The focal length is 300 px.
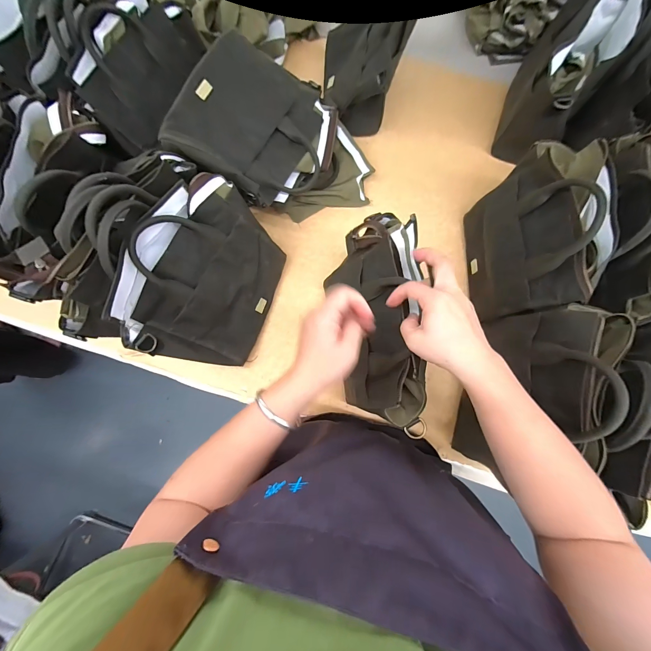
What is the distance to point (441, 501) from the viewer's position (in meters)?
0.24

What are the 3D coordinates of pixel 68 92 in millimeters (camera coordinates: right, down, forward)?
(-395, -359, 459)

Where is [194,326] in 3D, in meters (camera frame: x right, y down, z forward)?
(-0.215, 0.001, 0.490)

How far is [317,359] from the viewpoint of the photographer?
0.31 m

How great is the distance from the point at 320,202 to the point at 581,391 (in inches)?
20.90

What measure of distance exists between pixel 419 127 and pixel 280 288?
47.8 centimetres

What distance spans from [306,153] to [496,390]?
519 mm

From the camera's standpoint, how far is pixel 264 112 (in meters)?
0.53

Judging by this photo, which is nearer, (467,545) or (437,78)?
(467,545)

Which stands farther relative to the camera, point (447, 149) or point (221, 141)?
point (447, 149)

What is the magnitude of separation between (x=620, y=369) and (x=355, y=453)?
360mm

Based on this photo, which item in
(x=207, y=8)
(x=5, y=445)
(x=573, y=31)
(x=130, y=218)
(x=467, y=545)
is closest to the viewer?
(x=467, y=545)

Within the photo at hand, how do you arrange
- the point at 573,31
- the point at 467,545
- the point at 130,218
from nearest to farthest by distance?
the point at 467,545, the point at 130,218, the point at 573,31

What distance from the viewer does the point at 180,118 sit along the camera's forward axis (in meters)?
0.47

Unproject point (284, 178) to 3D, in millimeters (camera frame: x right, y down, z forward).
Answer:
(-77, -273, 555)

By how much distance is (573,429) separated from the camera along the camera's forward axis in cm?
35.5

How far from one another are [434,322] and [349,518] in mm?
192

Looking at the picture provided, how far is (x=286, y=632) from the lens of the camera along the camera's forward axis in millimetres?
161

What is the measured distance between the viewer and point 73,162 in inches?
19.35

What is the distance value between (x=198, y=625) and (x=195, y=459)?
0.17 meters

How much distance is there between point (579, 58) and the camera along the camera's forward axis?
507 millimetres

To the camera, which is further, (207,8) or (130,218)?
(207,8)

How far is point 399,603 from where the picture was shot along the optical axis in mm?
162
